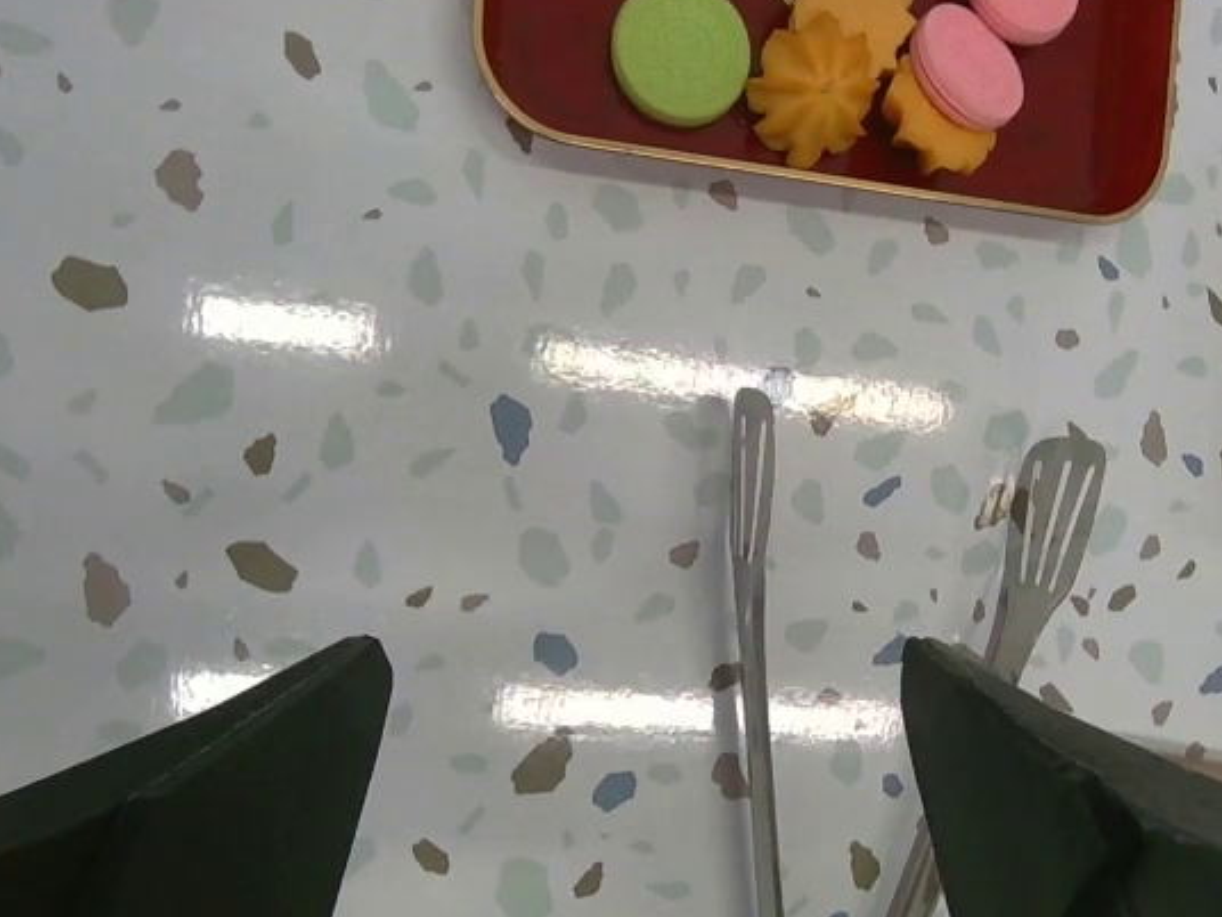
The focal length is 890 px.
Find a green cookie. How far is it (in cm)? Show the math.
Pixel: (682, 42)
Opposite edges: (612, 51), (748, 51)
Span in the image = 748 - 612 = 136 px
Actual span ≈ 4.4 cm
Depth = focal length * actual span / span in the image = 890 * 4.4 / 136 = 28.8 cm
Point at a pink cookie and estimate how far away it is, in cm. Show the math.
Pixel: (965, 69)
Opposite edges: (919, 24), (1011, 116)
Span in the image = sqrt((1011 - 919)^2 + (116 - 24)^2) = 130 px
Actual span ≈ 4.3 cm
Depth = focal length * actual span / span in the image = 890 * 4.3 / 130 = 29.4 cm
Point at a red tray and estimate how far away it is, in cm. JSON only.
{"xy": [1081, 153], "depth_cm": 32.3}
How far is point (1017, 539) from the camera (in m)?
0.330
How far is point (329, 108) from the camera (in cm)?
26.1
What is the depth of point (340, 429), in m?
0.267
